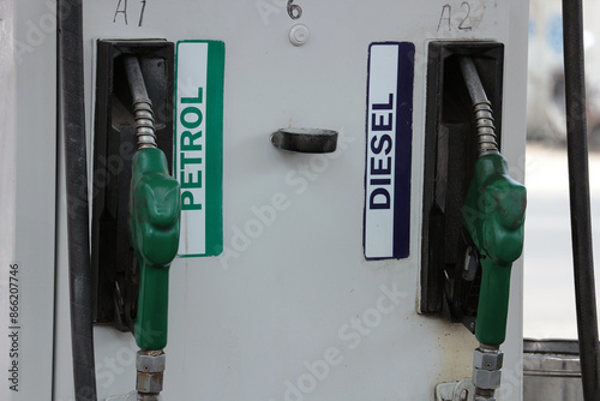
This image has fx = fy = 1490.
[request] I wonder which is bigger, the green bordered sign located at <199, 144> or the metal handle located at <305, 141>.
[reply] Of the green bordered sign located at <199, 144> and the metal handle located at <305, 141>, the bigger one in real life is the green bordered sign.
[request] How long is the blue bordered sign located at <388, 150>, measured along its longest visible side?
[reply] The estimated length of the blue bordered sign located at <388, 150> is 0.27 m.
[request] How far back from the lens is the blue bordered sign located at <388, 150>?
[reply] Seen from the camera, the blue bordered sign located at <388, 150> lies at a depth of 1.83 m.
